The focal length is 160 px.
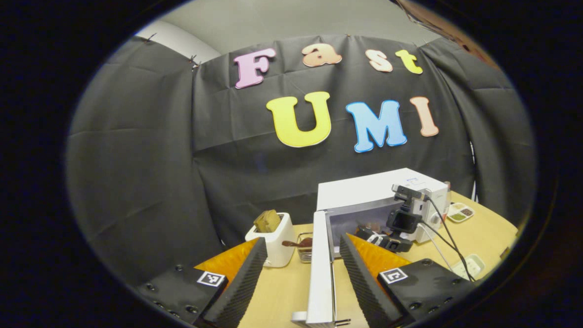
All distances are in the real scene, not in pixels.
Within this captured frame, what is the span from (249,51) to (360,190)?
49.41 inches

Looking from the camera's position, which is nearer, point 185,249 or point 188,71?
point 185,249

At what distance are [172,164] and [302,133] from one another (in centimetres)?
73.0

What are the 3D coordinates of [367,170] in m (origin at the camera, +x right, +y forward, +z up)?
(0.426, 0.818, -0.043)

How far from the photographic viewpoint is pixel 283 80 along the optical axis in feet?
2.781

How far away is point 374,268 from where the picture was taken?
72 mm

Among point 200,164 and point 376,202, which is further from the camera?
point 200,164

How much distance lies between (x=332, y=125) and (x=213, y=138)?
67.9 cm

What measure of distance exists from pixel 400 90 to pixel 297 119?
755 millimetres

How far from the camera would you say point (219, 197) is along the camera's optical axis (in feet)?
2.767

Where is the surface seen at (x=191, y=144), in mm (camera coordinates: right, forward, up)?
(-593, 797, 135)

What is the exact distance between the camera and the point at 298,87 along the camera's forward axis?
0.840m

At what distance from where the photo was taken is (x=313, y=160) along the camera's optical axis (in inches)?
32.60

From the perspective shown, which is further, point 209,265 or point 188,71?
point 188,71

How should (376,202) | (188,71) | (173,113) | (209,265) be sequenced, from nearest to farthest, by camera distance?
(209,265) → (376,202) → (173,113) → (188,71)

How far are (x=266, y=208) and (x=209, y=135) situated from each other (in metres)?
0.582

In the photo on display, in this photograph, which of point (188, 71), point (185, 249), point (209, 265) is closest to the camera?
point (209, 265)

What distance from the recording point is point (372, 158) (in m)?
0.813

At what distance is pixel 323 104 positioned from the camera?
82.3cm

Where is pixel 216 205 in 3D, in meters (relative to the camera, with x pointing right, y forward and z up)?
(-0.456, 0.847, -0.280)

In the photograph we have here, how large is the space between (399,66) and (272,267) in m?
1.601

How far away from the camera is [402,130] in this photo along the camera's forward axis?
0.779 meters

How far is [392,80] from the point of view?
0.772m
